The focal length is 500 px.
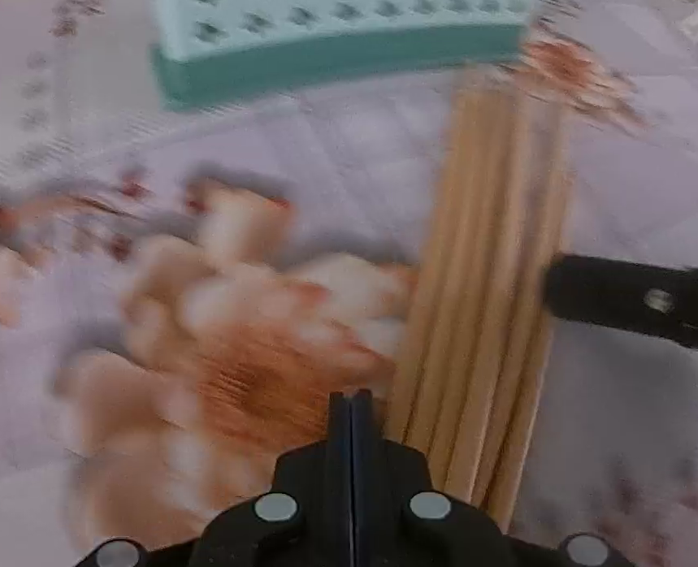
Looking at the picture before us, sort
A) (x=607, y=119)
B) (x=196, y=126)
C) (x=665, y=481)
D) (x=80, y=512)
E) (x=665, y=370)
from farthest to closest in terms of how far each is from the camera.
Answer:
(x=607, y=119), (x=196, y=126), (x=665, y=370), (x=665, y=481), (x=80, y=512)

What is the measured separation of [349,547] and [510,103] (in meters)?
0.199

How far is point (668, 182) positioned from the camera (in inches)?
8.13

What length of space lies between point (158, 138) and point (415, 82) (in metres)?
0.112

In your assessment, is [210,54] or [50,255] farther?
[210,54]

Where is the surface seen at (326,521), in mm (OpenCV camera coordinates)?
(-4, 40, 77)

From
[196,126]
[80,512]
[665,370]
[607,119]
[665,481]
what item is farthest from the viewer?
[607,119]

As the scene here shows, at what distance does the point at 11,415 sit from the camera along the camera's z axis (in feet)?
0.363

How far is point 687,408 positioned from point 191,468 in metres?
0.159

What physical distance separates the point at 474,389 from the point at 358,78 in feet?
0.460

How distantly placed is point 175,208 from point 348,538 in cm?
11.7

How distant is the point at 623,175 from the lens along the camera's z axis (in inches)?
7.91

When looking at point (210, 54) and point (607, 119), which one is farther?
point (607, 119)

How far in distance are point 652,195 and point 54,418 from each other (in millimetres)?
246

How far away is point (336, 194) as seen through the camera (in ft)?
0.544

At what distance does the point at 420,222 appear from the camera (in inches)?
6.50

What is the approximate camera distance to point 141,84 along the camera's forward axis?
0.603 ft

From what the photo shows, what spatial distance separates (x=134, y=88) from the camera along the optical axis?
0.182m

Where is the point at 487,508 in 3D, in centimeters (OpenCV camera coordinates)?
(3.6, 5.9, 11.7)

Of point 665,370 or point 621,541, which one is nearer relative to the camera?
point 621,541

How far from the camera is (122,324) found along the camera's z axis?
0.130 metres

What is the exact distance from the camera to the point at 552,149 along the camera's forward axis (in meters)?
0.198

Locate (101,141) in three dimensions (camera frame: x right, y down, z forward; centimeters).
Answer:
(-9.2, -5.3, 16.5)
